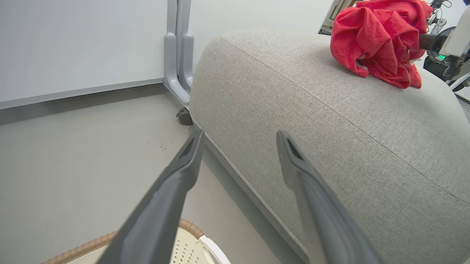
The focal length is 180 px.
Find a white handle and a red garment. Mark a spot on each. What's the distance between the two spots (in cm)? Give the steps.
White handle: pixel (213, 252), depth ≈ 22.9 cm
Red garment: pixel (379, 26), depth ≈ 24.6 cm
Offset across the image ≈ 38.4 cm
Depth offset = 24.6 - 22.9 = 1.7 cm
Total distance = sqrt(offset across the image^2 + depth offset^2) = sqrt(38.4^2 + 1.7^2) = 38.4 cm
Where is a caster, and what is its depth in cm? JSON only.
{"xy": [183, 116], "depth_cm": 59.4}
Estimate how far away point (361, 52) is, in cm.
27.5
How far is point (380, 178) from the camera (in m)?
0.208
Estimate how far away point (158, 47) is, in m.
0.571
